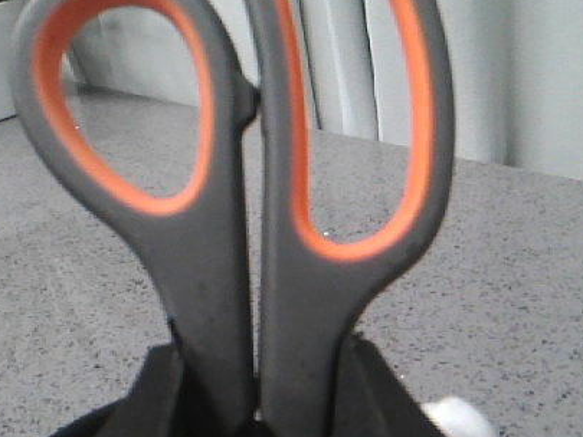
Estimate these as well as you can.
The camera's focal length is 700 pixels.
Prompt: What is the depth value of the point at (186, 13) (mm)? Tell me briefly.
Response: Around 103 mm.

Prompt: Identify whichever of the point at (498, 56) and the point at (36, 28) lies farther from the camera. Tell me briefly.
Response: Farther: the point at (498, 56)

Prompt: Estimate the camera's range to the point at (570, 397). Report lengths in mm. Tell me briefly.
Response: Around 287 mm.

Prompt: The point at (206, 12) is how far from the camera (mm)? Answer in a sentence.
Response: It's roughly 104 mm from the lens.

